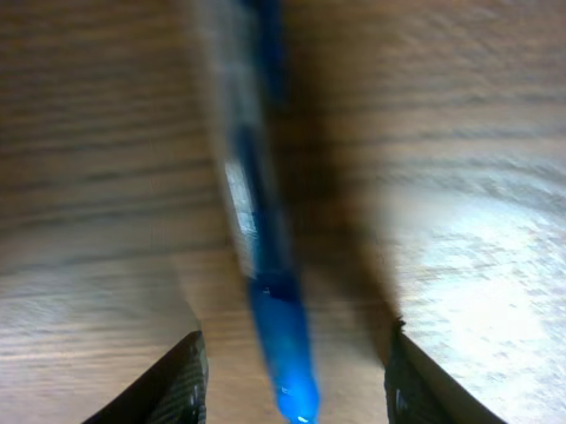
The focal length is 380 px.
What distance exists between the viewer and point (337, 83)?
0.070 metres

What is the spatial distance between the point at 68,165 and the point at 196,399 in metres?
0.058

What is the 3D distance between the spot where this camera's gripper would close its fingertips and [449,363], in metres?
0.039

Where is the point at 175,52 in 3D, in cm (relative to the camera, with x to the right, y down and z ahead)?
(-1.9, -2.9, 7.0)

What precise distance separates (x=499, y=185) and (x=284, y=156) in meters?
0.044

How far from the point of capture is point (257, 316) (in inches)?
3.69

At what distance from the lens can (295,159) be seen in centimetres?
7.6

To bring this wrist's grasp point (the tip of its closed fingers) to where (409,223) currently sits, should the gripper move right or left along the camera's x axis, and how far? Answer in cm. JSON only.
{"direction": "right", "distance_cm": 2.3}

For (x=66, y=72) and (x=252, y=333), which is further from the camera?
(x=252, y=333)

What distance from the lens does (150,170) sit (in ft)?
0.262

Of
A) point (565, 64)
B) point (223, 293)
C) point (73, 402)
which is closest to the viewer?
point (565, 64)

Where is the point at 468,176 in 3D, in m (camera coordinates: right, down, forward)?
(0.037, -0.007, 0.075)

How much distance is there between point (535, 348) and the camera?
0.091 meters

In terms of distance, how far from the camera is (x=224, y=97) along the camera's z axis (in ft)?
0.237

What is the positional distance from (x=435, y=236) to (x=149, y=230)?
0.063 metres

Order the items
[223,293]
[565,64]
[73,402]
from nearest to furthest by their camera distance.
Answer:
1. [565,64]
2. [223,293]
3. [73,402]

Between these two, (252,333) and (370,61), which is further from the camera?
(252,333)

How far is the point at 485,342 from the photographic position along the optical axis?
0.092 m

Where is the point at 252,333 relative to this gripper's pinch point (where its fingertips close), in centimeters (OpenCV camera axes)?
(-1.1, -0.4, 0.2)

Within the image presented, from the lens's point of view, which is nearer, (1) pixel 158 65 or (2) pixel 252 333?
(1) pixel 158 65

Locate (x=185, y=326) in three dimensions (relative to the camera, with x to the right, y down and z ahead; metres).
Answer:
(-0.024, 0.029, 0.097)

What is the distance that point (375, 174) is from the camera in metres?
0.076

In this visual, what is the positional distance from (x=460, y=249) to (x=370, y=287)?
0.070ft

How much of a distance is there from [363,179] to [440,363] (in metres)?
0.055

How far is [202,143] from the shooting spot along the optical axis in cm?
7.6

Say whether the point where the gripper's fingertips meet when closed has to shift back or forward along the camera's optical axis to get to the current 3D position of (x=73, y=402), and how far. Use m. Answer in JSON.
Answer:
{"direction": "forward", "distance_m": 0.018}

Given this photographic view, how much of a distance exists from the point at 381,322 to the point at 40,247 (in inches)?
3.23
